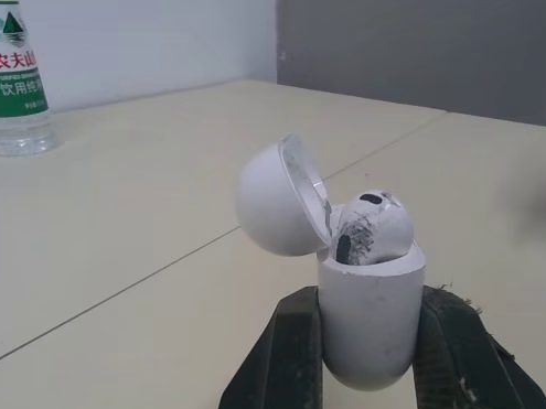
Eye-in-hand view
Prompt: If one person said the earbud at (375, 230) is left of the lid and another said the lid is left of the earbud at (375, 230), which claim would be right, the first claim or the second claim?
[A] the second claim
[B] the first claim
Response: [A] the second claim

Prompt: To get the lid sliding away from the earbud at (375, 230), which side of it do I hit, right or left, camera view?
[A] right
[B] left
Response: [A] right

